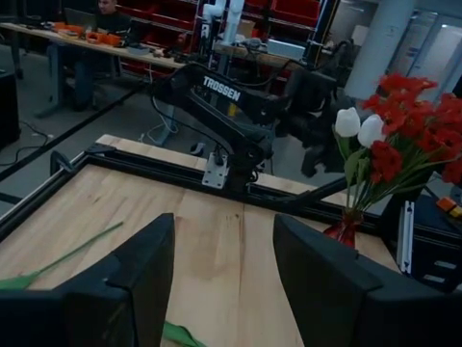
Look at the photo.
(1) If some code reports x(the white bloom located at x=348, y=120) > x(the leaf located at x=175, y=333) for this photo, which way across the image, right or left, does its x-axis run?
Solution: right
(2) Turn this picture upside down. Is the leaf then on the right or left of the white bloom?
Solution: right
